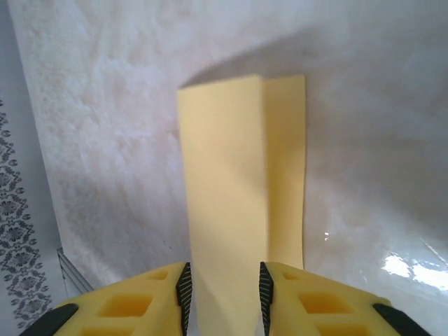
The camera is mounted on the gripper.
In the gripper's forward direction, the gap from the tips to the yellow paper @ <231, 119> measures 76 mm.
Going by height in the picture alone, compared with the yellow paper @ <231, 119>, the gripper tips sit lower.
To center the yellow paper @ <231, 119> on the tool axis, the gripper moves 4 mm to the right and 33 mm up.
